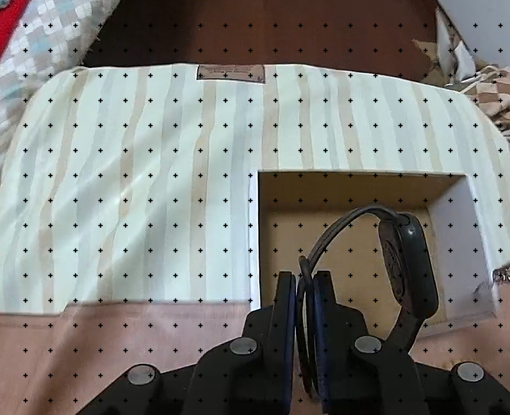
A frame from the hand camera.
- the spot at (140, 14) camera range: 1.006 m
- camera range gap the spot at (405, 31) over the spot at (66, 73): 0.718 m
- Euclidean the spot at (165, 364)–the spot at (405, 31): 1.301 m
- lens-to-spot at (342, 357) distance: 0.075 m
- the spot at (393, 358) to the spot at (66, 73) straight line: 0.414 m
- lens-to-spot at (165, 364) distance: 0.236 m
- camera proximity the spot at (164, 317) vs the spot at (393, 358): the spot at (393, 358)
